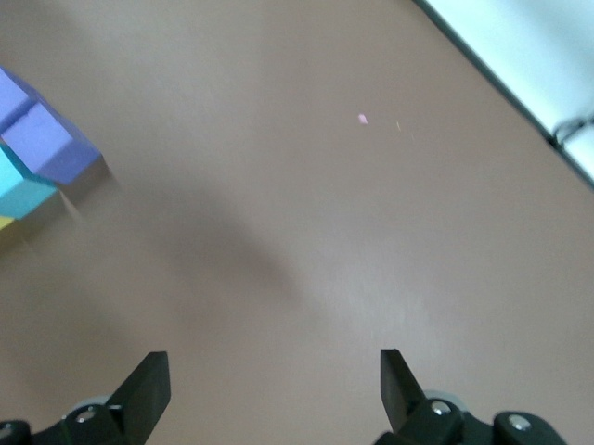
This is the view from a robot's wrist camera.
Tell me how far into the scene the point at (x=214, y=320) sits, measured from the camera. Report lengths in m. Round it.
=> 0.44 m
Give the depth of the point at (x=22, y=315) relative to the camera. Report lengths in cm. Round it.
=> 44 cm
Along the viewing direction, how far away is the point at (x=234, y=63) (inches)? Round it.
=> 18 in
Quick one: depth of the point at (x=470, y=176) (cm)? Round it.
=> 45 cm
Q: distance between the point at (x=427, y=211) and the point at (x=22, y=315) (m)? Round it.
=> 0.52 m
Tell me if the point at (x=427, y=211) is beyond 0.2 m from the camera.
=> Yes
